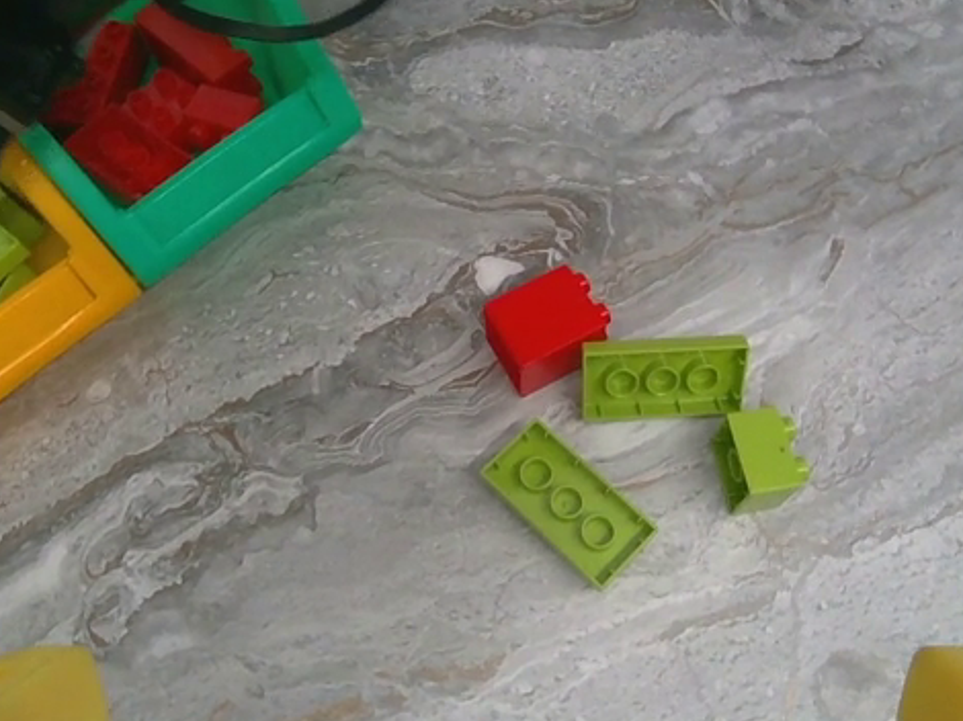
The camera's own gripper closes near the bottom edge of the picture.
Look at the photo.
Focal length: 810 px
The separation between the fingertips and the bricks at <570, 500> measures 21.9 centimetres.
